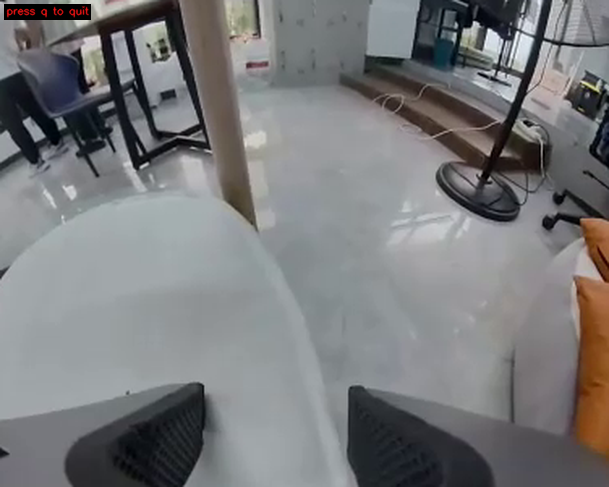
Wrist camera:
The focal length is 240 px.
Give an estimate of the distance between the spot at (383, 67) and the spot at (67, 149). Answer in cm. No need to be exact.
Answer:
328cm
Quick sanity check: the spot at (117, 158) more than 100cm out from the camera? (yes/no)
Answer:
yes
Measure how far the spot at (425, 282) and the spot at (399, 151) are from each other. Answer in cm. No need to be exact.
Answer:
88cm
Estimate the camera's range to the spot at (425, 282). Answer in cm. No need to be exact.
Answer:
72cm
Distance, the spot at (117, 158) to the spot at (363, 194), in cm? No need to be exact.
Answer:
157cm
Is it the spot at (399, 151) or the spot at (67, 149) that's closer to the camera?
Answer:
the spot at (399, 151)
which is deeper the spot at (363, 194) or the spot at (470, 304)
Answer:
the spot at (363, 194)
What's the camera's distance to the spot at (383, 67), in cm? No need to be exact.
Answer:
234cm
